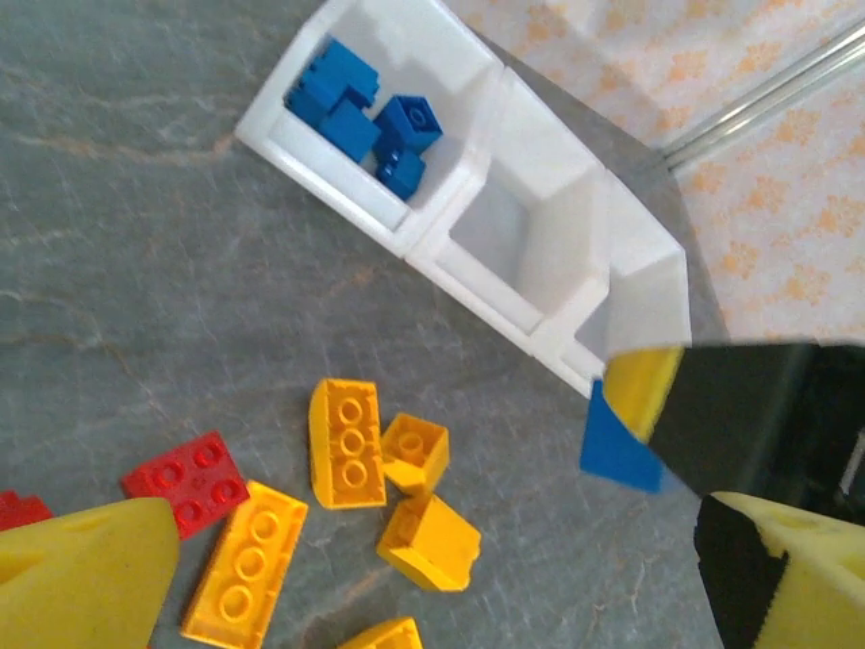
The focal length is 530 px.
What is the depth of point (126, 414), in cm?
23.0
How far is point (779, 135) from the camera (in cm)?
73.5
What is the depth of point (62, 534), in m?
0.078
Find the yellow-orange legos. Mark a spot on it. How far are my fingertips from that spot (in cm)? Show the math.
Where the fingertips would meet: pixel (432, 522), depth ≈ 9.4 cm
Yellow-orange legos: pixel (348, 440), depth ≈ 27.6 cm
Forward = object depth - fingertip depth = 27.6 - 9.4 = 18.2 cm
Right of the fingertips ≈ -4.2 cm
Down from the fingertips ≈ 2.5 cm
Straight-line distance = √(forward² + right² + down²) = √(18.2² + (-4.2)² + 2.5²) = 18.8 cm
